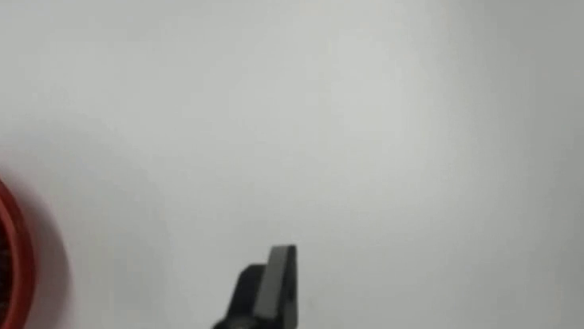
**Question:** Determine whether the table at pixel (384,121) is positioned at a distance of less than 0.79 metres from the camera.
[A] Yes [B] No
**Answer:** A

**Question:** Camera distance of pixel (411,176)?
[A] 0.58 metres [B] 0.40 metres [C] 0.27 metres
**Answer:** B

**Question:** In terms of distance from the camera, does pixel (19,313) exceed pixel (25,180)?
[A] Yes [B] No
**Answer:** B

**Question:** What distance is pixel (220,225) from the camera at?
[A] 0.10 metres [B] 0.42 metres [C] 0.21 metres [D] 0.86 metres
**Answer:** B

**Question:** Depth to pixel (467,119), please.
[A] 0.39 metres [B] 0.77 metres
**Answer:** A

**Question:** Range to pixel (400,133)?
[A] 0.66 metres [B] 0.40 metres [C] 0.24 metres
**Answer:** B

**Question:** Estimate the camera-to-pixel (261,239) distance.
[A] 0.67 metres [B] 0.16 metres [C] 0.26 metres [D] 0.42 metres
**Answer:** D

